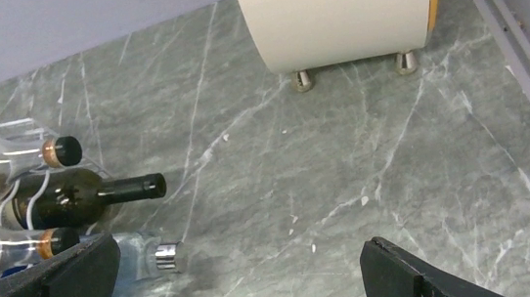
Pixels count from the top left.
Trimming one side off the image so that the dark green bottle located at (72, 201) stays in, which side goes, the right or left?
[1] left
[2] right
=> 2
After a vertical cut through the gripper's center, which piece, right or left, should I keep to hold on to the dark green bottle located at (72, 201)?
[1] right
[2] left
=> 2
